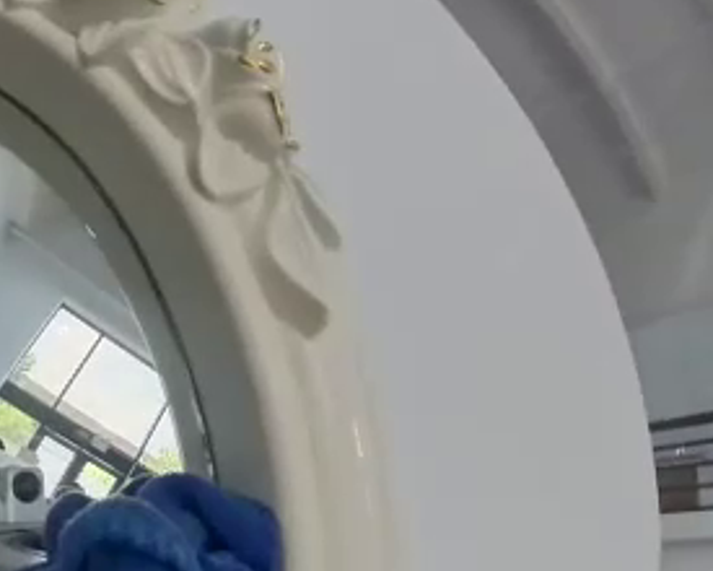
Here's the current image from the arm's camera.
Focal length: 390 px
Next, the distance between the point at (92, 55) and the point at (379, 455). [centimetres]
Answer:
14.6 centimeters
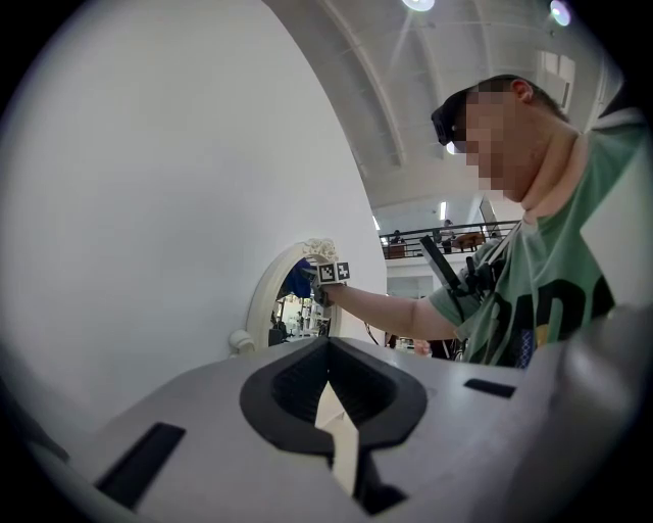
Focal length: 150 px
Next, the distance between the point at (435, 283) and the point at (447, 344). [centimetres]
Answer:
220.3 centimeters
